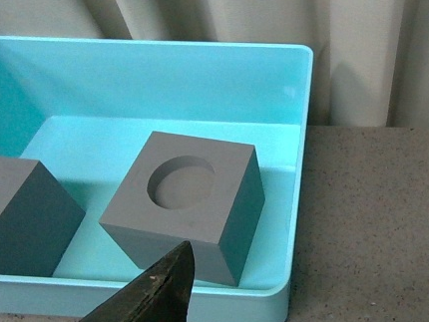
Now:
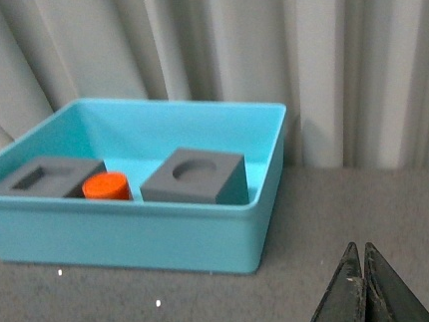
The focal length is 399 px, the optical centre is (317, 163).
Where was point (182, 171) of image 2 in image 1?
[162, 177]
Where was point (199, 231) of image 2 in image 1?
[198, 306]
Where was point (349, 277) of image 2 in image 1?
on the gripper
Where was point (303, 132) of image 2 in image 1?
[333, 78]
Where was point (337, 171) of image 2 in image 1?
[382, 136]
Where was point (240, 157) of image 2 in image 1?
[251, 148]
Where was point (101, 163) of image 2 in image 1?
[37, 166]
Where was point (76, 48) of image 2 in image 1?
out of view
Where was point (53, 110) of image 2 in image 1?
out of view
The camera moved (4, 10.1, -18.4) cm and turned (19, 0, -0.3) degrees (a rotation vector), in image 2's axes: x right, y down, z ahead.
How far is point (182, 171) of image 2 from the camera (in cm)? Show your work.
In image 1: (162, 177)
Lens distortion: small
With the camera's turn undone = (162, 177) rotated by (-19, 0, 0.3) degrees = (151, 315)
Parallax in y = 315 - 171 = 144 px
Pixels from centre = 315 - 163 = 152 px
Depth = (focal length × move down - pixels from centre × move ahead) / parallax = (399 × 10.1 - 152 × (-18.4)) / 144 = (4029.9 - (-2796.8)) / 144 = 6826.7 / 144 = 47.4 cm
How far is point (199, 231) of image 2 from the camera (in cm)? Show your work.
In image 1: (198, 306)
Lens distortion: small
With the camera's turn undone = (198, 306) rotated by (-19, 0, 0.3) degrees = (172, 482)
Parallax in y = 482 - 231 = 251 px
Pixels from centre = 482 - 163 = 319 px
Depth = (focal length × move down - pixels from centre × move ahead) / parallax = (399 × 10.1 - 319 × (-18.4)) / 251 = (4029.9 - (-5869.6)) / 251 = 9899.5 / 251 = 39.4 cm
